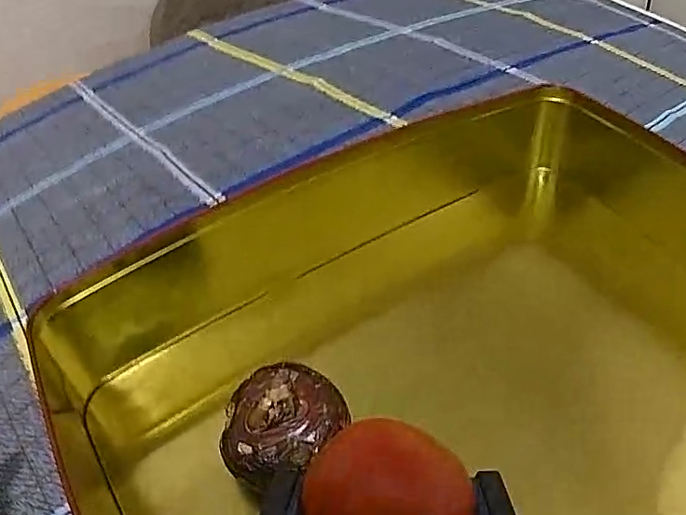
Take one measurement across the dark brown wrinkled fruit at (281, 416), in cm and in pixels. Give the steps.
Actual span ≈ 3.9 cm
Edge pixels: (227, 469), (324, 375)
Span in pixels = sqrt((324 - 227)^2 + (469 - 375)^2) = 135 px
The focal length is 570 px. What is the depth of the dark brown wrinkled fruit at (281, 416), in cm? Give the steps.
Distance = focal length * actual span / span in pixels = 570 * 3.9 / 135 = 16.5 cm
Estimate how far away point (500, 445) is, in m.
0.174
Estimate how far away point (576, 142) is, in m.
0.229
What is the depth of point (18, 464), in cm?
17.2
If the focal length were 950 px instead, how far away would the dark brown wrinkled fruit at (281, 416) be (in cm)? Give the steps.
Distance = focal length * actual span / span in pixels = 950 * 3.9 / 135 = 27.4 cm
